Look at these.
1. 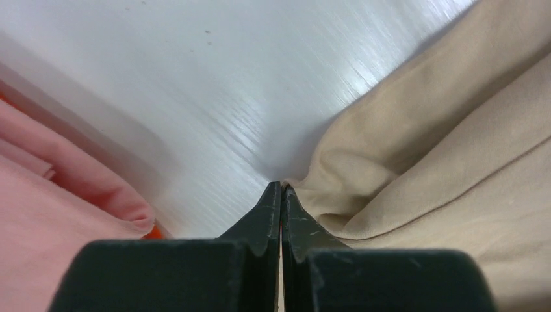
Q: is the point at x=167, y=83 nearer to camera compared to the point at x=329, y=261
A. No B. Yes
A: A
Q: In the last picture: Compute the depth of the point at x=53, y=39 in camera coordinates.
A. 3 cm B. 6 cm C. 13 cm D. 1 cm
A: C
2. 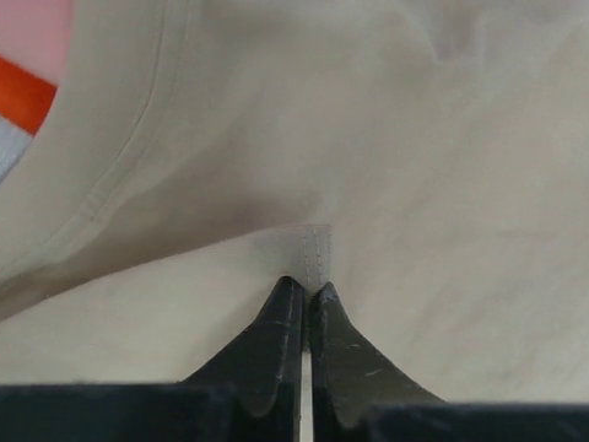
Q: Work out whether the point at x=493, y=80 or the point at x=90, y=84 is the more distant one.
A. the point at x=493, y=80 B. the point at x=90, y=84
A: A
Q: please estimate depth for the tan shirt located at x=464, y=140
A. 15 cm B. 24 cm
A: B
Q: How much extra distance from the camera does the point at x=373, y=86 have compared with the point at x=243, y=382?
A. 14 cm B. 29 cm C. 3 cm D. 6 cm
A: A
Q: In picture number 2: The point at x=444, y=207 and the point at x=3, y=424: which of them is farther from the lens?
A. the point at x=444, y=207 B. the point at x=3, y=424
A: A
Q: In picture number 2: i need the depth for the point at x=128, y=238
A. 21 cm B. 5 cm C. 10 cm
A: A
